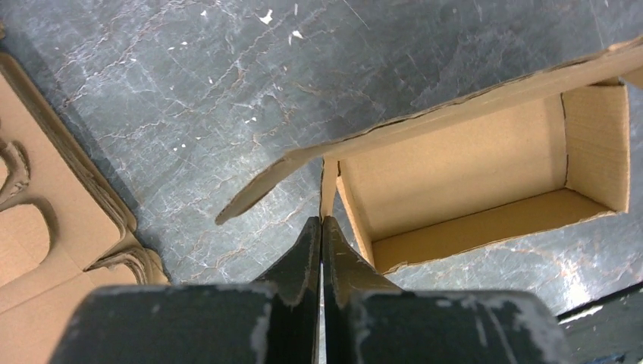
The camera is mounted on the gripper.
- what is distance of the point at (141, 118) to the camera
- 10.0 in
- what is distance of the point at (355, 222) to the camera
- 10.1 in
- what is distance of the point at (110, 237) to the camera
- 9.8 in
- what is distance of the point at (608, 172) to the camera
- 9.1 in
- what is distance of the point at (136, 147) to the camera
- 10.2 in
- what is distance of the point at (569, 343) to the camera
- 12.8 in
